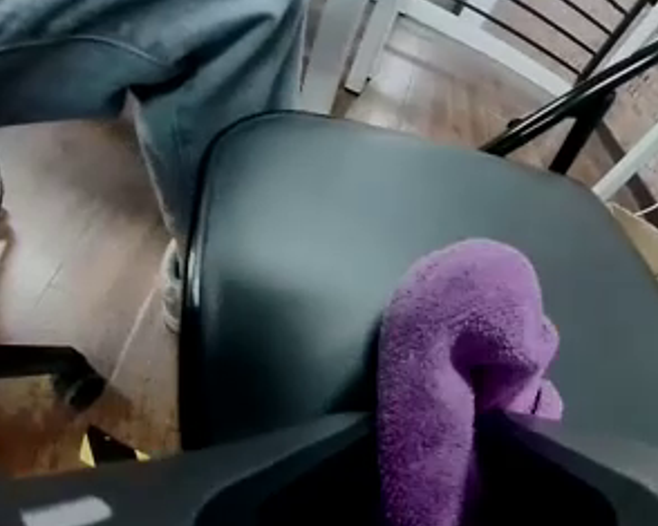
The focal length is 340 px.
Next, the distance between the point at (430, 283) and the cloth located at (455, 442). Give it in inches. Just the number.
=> 1.6
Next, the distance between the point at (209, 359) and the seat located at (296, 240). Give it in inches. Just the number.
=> 2.4
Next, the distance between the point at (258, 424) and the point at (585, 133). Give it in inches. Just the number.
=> 14.5
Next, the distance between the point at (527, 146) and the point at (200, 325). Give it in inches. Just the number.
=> 56.3
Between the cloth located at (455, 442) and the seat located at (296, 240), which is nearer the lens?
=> cloth
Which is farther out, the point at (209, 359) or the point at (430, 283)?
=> point at (209, 359)
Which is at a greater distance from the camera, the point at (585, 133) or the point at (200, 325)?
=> point at (585, 133)
